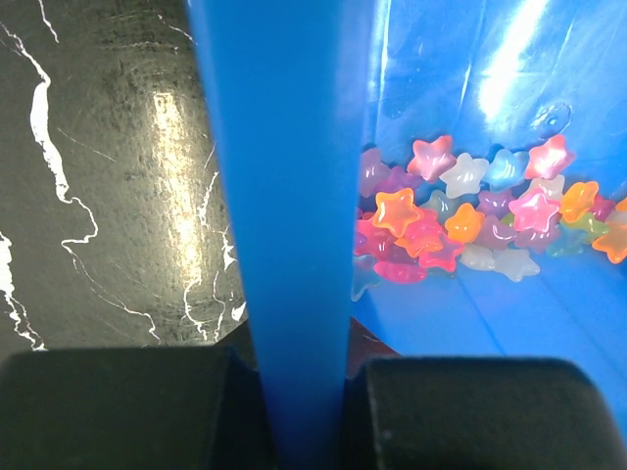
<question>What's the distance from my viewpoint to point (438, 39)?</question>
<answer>I'd estimate 140 mm.</answer>
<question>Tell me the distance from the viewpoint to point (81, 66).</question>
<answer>Roughly 142 mm from the viewpoint.</answer>
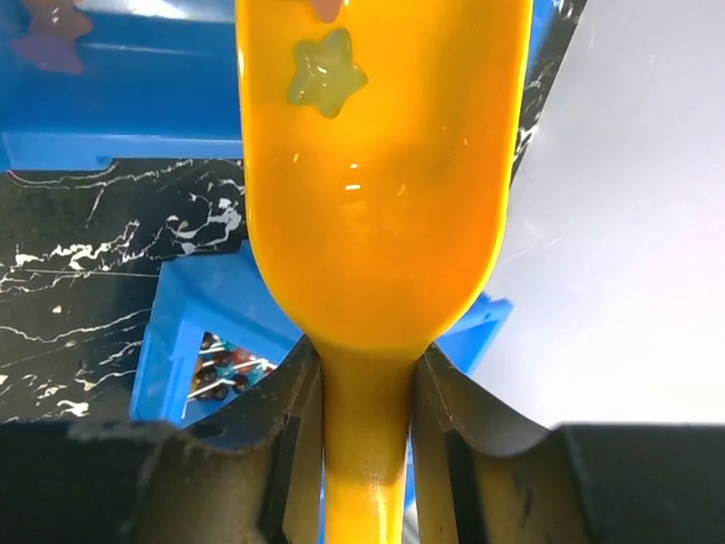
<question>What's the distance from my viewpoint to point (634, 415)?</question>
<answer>I'd estimate 464 mm.</answer>
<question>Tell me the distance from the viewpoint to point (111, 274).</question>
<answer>Roughly 267 mm from the viewpoint.</answer>
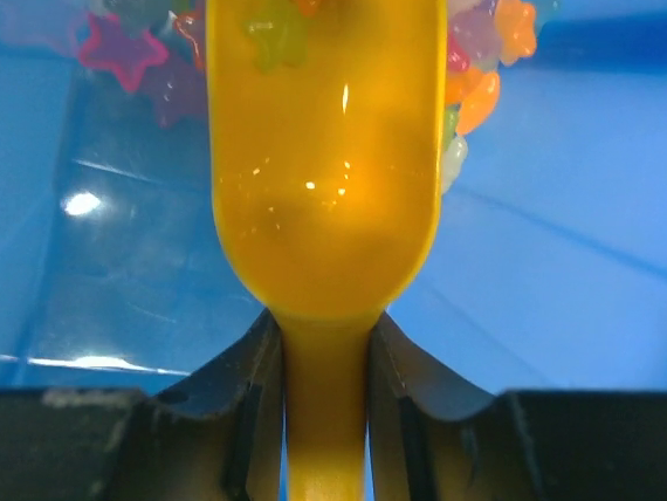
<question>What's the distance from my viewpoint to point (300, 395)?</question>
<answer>I'd estimate 117 mm.</answer>
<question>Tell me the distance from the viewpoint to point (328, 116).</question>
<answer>Roughly 115 mm from the viewpoint.</answer>
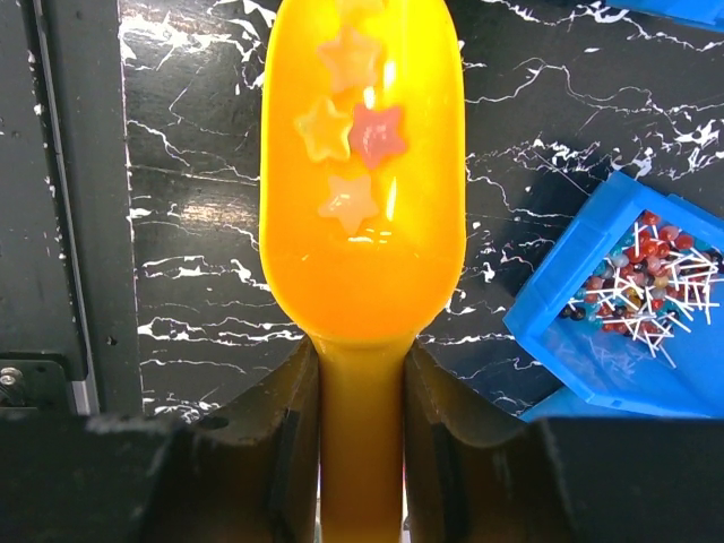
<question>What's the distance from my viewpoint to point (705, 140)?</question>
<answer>I'd estimate 359 mm.</answer>
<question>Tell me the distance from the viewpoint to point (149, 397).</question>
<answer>Roughly 399 mm from the viewpoint.</answer>
